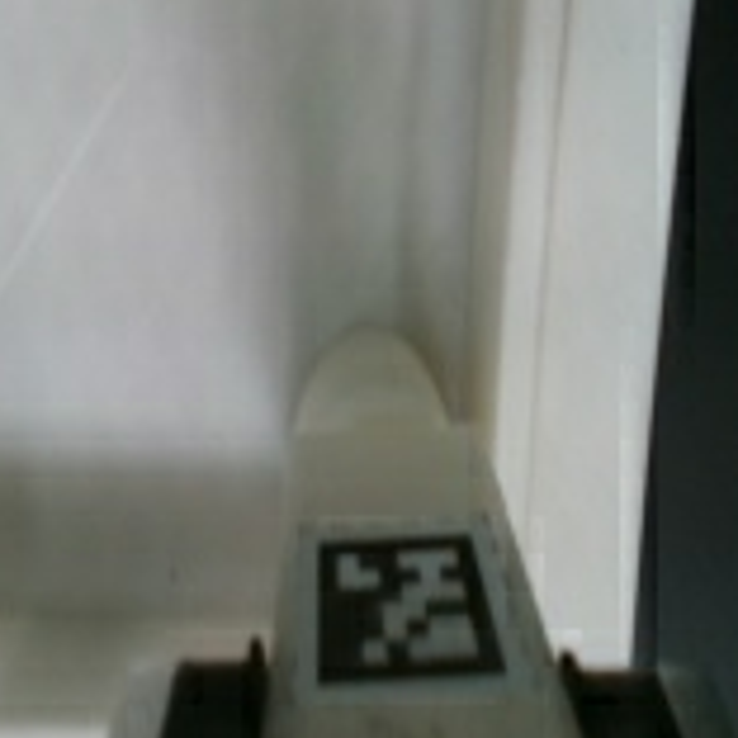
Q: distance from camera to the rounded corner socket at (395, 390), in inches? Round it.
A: 5 in.
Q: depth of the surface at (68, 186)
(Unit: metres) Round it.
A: 0.14 m.
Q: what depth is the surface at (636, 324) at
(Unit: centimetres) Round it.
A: 14 cm.
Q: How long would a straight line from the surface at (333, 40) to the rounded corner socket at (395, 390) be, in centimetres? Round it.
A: 4 cm.
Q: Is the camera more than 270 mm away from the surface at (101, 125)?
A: No.
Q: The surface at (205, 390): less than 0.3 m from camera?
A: Yes.
